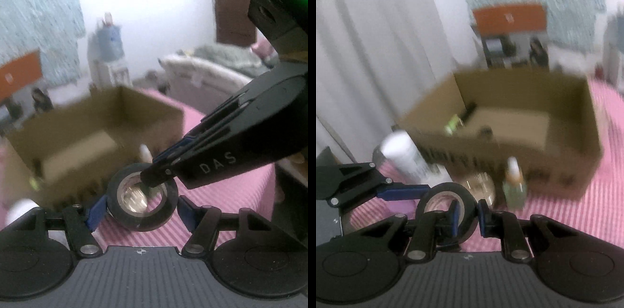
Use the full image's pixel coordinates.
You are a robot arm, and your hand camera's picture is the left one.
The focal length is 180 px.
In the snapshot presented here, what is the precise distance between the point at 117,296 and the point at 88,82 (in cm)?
198.8

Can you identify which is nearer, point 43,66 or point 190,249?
point 190,249

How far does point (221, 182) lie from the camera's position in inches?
11.93

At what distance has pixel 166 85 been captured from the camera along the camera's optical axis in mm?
886

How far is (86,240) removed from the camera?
65 mm

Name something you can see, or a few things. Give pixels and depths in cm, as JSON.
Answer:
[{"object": "pink ribbed cloth", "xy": [224, 203], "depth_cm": 26.8}]

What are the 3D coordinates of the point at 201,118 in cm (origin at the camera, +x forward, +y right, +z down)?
(46.0, 12.6, -9.5)

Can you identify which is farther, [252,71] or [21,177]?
[252,71]

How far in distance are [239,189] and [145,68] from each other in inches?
82.88

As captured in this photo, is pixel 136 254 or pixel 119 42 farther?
pixel 119 42

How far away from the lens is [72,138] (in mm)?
396

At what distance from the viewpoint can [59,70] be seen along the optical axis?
57.03 inches

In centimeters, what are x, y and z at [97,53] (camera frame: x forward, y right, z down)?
(159.3, -58.5, -106.7)

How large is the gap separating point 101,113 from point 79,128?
0.065 metres

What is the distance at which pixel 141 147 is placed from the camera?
0.239 meters

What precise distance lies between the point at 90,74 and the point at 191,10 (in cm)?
177.3

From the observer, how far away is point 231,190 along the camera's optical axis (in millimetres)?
286

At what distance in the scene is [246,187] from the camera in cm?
28.7
